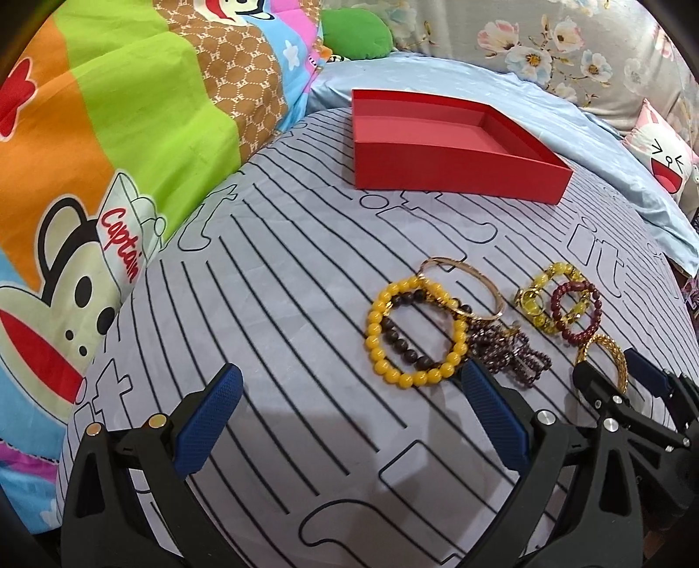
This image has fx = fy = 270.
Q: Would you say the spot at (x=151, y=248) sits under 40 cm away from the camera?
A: Yes
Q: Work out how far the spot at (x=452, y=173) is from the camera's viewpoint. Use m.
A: The spot at (x=452, y=173) has a depth from the camera of 0.22 m.
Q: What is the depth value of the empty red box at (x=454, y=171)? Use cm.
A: The camera is separated from the empty red box at (x=454, y=171) by 22 cm.
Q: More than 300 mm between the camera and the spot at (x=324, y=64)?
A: Yes
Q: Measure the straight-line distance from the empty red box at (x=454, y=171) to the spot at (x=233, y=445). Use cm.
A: The real-world distance between the empty red box at (x=454, y=171) and the spot at (x=233, y=445) is approximately 27 cm.
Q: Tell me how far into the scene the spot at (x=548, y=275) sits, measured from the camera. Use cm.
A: In this image, the depth of the spot at (x=548, y=275) is roughly 17 cm.
